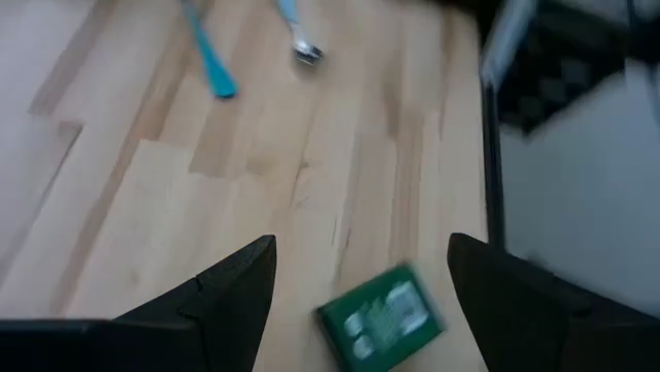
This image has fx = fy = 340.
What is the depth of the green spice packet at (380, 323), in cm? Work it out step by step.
Physical size: about 7.4 cm
Endpoints: (336, 348), (427, 299)
Size in pixels = sqrt((427 - 336)^2 + (348 - 299)^2) = 103 px
Distance from the camera = focal length * physical size / size in pixels = 340 * 7.4 / 103 = 24.4 cm
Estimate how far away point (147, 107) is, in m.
0.284
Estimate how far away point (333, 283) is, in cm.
26.5
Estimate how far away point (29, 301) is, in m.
0.217
